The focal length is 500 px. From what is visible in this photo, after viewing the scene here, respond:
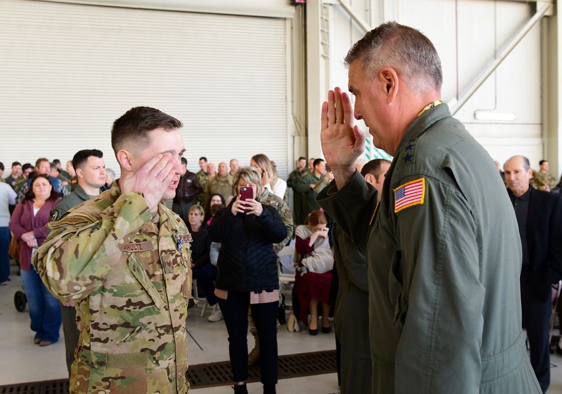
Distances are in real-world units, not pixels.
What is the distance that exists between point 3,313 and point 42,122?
20.1 ft

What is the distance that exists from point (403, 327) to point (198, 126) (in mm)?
11394

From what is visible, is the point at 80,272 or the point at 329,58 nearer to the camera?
the point at 80,272

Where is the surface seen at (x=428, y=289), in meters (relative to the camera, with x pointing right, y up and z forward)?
(0.34, -0.21, 1.14)

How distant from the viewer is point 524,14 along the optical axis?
13852 millimetres

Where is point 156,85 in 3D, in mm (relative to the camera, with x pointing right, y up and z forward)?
(-2980, 2670, 11875)

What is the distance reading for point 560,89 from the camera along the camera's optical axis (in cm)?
1358

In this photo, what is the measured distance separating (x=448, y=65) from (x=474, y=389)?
13476mm

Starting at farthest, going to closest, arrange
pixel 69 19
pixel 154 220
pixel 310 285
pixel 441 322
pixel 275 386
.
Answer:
pixel 69 19, pixel 310 285, pixel 275 386, pixel 154 220, pixel 441 322

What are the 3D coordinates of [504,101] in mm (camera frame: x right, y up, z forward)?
(6209, 2648, 13789)

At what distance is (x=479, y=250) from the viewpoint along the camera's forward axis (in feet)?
3.97

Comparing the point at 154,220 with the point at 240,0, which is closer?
the point at 154,220

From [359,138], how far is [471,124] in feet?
41.7

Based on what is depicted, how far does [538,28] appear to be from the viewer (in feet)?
45.9

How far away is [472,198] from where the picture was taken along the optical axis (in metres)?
1.20

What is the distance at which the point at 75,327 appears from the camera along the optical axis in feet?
11.5

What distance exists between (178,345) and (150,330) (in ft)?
0.45

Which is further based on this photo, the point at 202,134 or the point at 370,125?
the point at 202,134

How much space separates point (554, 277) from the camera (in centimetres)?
374

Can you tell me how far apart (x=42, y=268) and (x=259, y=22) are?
458 inches

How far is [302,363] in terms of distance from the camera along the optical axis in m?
4.55

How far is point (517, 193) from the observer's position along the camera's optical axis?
4039mm

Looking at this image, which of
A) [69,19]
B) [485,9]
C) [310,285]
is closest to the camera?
[310,285]
